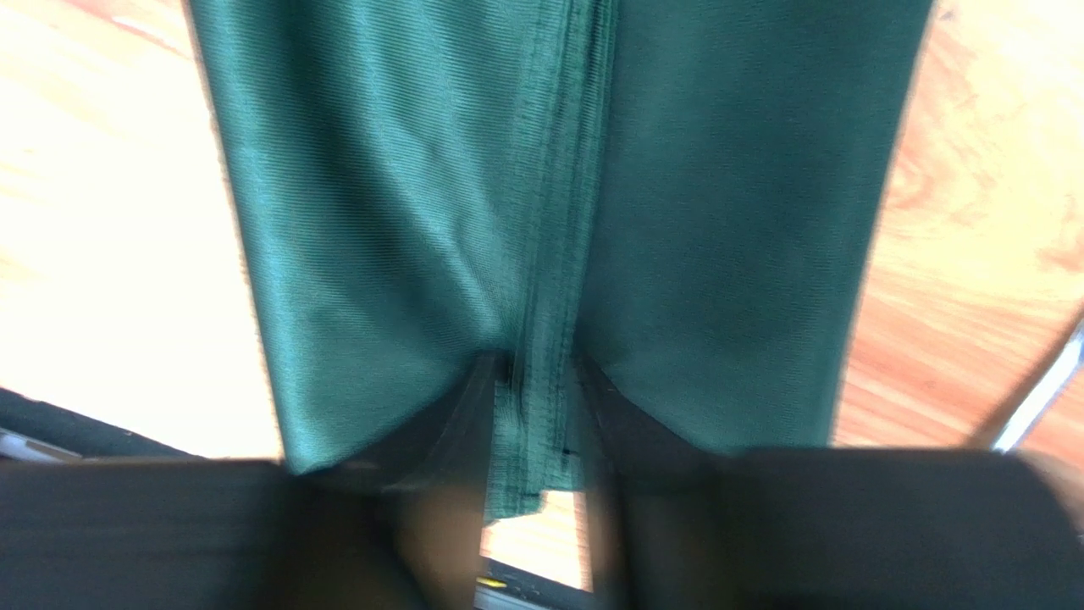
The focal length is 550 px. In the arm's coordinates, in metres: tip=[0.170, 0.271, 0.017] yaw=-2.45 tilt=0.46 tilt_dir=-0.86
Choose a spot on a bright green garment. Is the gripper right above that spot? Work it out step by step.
Bright green garment: at (536, 172)
Where the gripper would land: (532, 366)
Offset right in the picture ≈ 0.001 m
Offset up in the picture ≈ 0.053 m
Picture right, in the arm's axes = (cos(yaw), sin(yaw)) = (cos(-2.45), sin(-2.45)) = (-0.770, -0.638)
Picture up, in the arm's axes = (-sin(yaw), cos(yaw)) = (0.638, -0.770)
Move = offset right × picture right + offset up × picture up = 0.001 × (-0.770, -0.638) + 0.053 × (0.638, -0.770) = (0.033, -0.041) m
Target = tip + move = (0.170, 0.271) + (0.033, -0.041) = (0.203, 0.230) m
Length of the move = √(0.033² + (-0.041)²) = 0.053 m
Lined up (within 0.02 m)? 0.053 ≥ 0.02, so no
